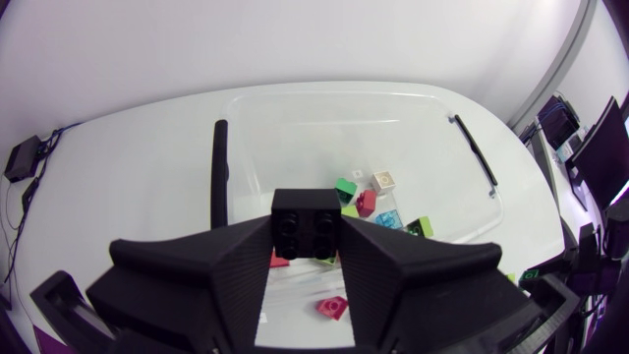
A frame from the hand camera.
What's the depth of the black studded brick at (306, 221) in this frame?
Somewhere near 0.098 meters.
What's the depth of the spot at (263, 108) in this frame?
Somewhere near 0.224 meters.
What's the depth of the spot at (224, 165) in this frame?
Somewhere near 0.160 meters.
